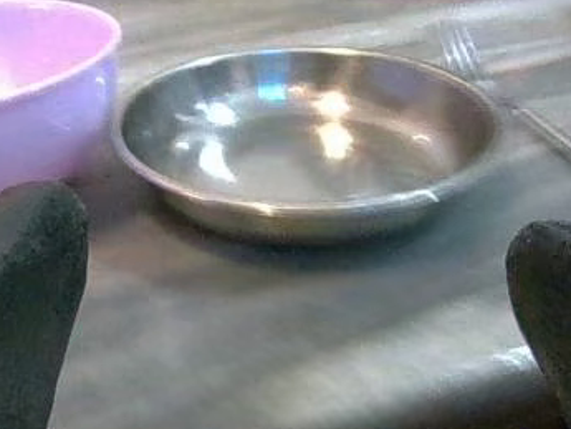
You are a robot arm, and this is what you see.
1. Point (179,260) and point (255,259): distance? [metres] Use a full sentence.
The segment joining point (179,260) and point (255,259) has a length of 0.026 metres.
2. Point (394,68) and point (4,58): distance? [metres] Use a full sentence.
The segment joining point (394,68) and point (4,58) has a length of 0.174 metres.
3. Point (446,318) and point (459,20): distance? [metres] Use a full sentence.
The segment joining point (446,318) and point (459,20) has a length of 0.323 metres.
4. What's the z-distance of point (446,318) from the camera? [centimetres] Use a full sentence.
From the viewpoint of this photo, point (446,318) is 20.6 centimetres away.
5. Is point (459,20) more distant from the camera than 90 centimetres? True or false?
False.
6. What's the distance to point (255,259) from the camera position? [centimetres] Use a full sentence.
Point (255,259) lies at roughly 22.9 centimetres from the camera.
